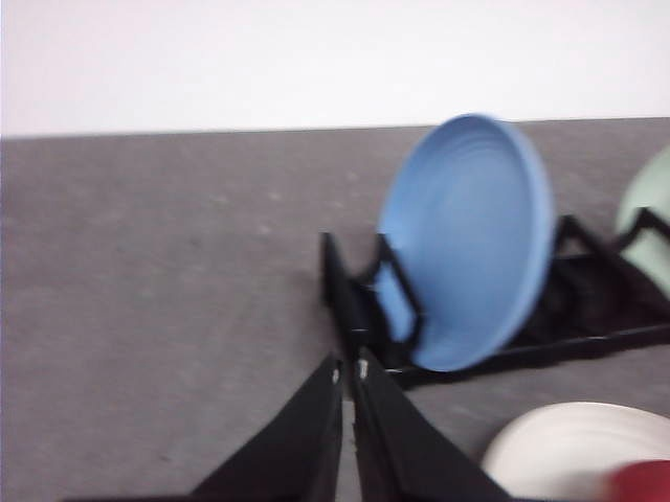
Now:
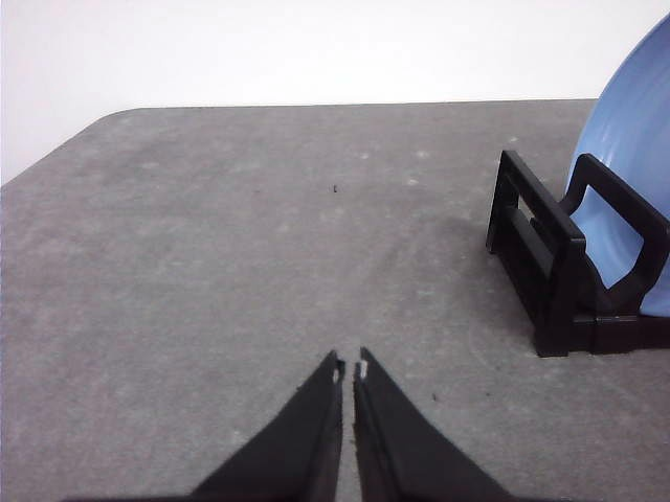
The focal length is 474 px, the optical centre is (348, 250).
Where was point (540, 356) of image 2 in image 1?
hidden
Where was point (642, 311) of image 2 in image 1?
[412, 363]
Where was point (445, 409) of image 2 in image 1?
hidden
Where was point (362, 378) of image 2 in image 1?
on the gripper
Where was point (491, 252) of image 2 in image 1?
[325, 304]
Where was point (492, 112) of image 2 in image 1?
[339, 143]
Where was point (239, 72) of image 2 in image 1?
[90, 103]
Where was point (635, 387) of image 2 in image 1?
hidden
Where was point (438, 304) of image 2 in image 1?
[279, 362]
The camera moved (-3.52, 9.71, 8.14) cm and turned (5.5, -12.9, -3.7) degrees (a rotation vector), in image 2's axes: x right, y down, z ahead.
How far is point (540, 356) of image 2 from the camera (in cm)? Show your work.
Same point in image 1: hidden, so can't triangulate
Depth ≈ 27.5 cm
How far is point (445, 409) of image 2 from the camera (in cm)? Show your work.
Same point in image 1: hidden, so can't triangulate
Depth ≈ 24.7 cm
